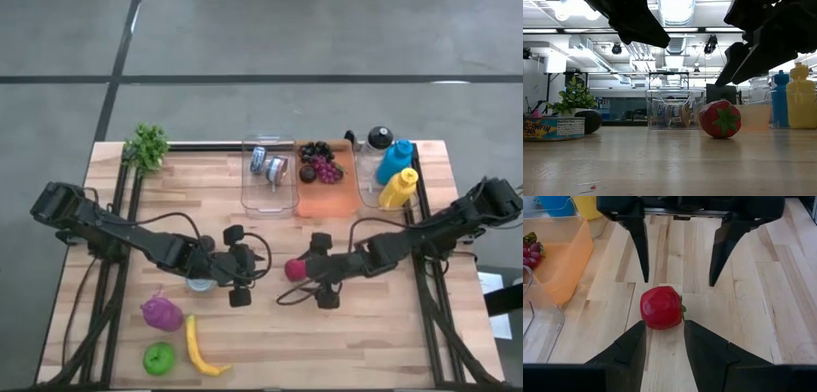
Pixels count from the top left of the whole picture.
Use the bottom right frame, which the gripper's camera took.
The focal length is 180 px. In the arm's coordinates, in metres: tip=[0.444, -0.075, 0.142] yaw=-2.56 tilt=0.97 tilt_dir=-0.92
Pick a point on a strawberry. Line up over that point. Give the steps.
Strawberry: at (662, 307)
Going straight down, the gripper lands at: (670, 377)
Gap right in the image ≈ -0.005 m
Gap up in the image ≈ 0.074 m
Image right, in the arm's axes = (cos(yaw), sin(yaw)) = (cos(-2.56), sin(-2.56)) = (-0.836, -0.549)
Image up, in the arm's axes = (-sin(yaw), cos(yaw)) = (0.549, -0.836)
Move = gap right × image right + gap up × image up = -0.005 × (-0.836, -0.549) + 0.074 × (0.549, -0.836) = (0.045, -0.059) m
Target = tip + move = (0.444, -0.075) + (0.045, -0.059) = (0.489, -0.134) m
Length of the move = √(0.045² + (-0.059)²) = 0.074 m
Already lined up (within 0.02 m)? 0.074 ≥ 0.02, so no
